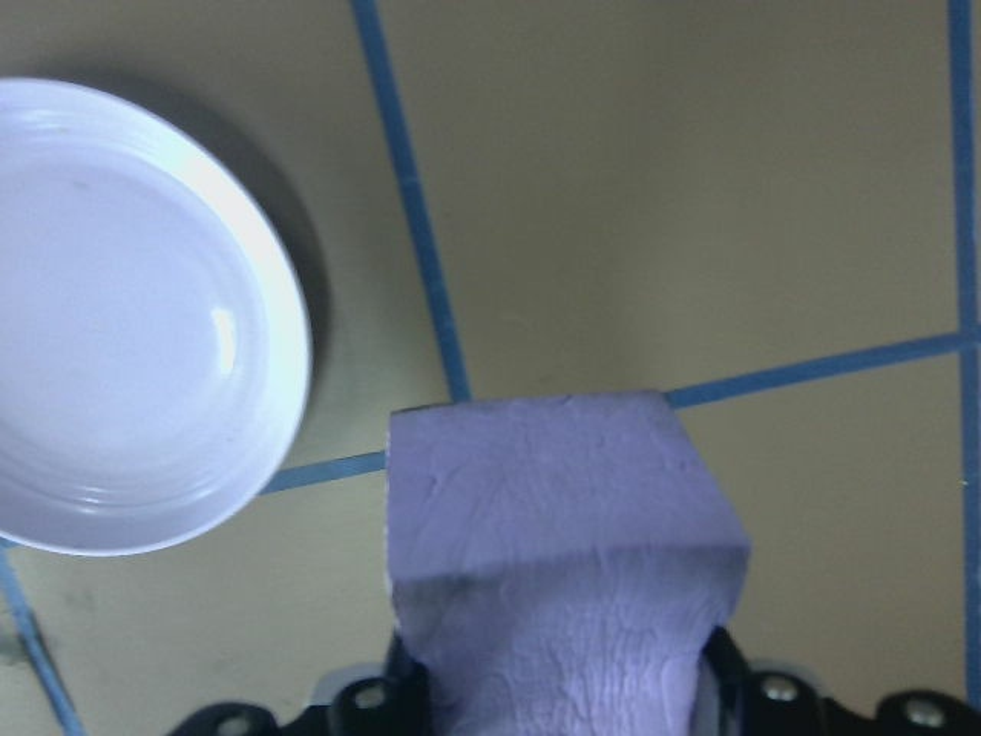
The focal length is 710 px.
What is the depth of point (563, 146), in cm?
30.1
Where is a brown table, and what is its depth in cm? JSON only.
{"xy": [688, 184], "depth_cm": 30.8}
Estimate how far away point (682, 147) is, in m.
0.303
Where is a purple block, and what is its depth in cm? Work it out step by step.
Position in the image: (558, 561)
Edges: (388, 564), (747, 564)
Size in the image = 747 - 388 = 359 px
Physical size ≈ 6.4 cm
Distance from the camera = focal length · physical size / size in the image = 710 · 6.4 / 359 = 12.7 cm
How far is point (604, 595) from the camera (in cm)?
12.7
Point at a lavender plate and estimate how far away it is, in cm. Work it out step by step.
Position in the image: (132, 313)
Edges: (156, 117), (156, 549)
Size in the image = 549 - 117 = 432 px
Physical size ≈ 18.2 cm
Distance from the camera = focal length · physical size / size in the image = 710 · 18.2 / 432 = 29.9 cm
